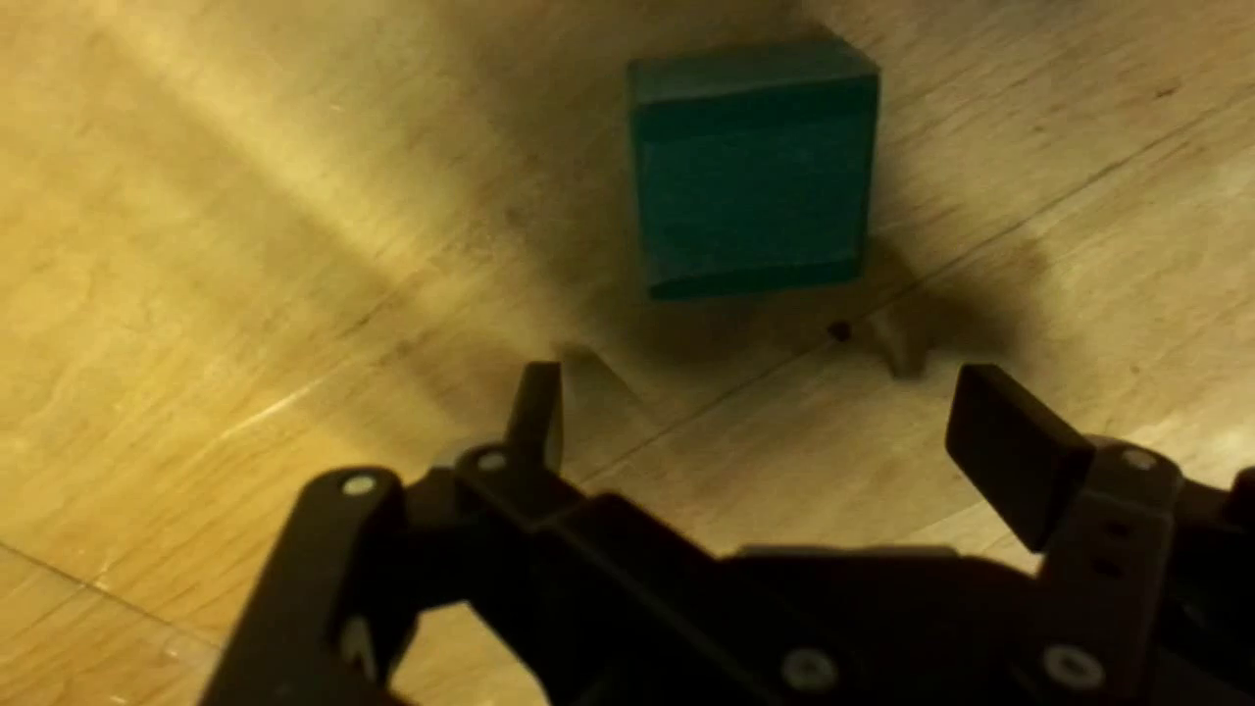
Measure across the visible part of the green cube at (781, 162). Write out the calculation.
Physical size ≈ 4.0 cm
Opposite edges: (633, 176), (874, 154)
Apparent size = √((874 - 633)² + (176 - 154)²) = 242 px
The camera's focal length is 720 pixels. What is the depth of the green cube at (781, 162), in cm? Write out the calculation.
Distance from the camera = focal length · physical size / apparent size = 720 · 4.0 / 242 = 11.9 cm
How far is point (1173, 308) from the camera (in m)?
0.171
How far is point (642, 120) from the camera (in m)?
0.115
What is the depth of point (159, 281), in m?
0.163
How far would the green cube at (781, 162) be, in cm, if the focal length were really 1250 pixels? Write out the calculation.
Distance from the camera = focal length · physical size / apparent size = 1250 · 4.0 / 242 = 20.7 cm
